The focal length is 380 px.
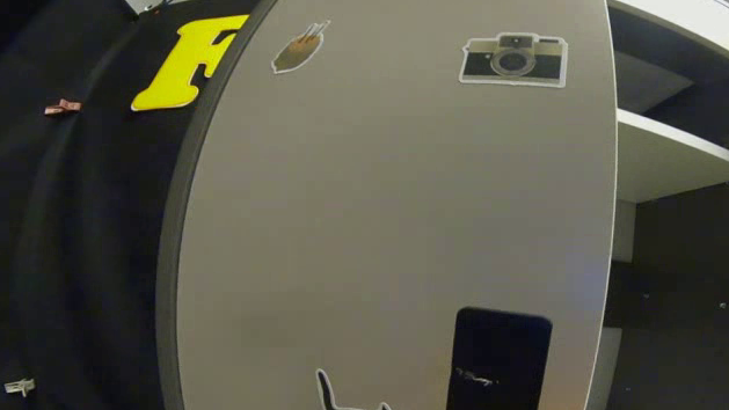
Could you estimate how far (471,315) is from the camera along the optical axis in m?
0.105

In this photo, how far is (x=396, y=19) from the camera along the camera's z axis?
0.225 meters

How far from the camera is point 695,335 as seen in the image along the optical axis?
0.886 ft

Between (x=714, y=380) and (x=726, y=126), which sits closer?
(x=714, y=380)

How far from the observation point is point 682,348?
28.8cm

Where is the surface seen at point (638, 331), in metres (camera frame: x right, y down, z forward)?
(0.389, 0.194, 0.394)

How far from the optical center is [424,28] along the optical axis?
21.3cm

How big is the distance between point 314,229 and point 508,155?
4.26 inches

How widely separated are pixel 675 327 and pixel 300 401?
0.444 metres

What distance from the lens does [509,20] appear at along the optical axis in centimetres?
19.0

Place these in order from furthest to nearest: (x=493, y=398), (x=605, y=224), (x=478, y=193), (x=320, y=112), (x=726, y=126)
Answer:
(x=726, y=126) → (x=320, y=112) → (x=478, y=193) → (x=605, y=224) → (x=493, y=398)

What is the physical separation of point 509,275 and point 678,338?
1.223ft

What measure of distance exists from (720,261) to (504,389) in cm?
37.6

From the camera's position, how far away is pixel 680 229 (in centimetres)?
34.6

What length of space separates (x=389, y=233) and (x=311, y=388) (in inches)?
4.18

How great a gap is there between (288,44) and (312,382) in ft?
0.857

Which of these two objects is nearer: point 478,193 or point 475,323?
point 475,323

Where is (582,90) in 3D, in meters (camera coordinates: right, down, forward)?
(0.103, -0.073, 0.159)

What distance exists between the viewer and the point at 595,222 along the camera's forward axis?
13.9cm

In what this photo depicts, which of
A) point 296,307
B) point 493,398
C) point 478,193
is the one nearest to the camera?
point 493,398

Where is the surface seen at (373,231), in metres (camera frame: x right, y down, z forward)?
(0.005, 0.015, 0.185)

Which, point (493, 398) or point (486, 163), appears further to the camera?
point (486, 163)

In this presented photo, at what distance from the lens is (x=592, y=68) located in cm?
16.1
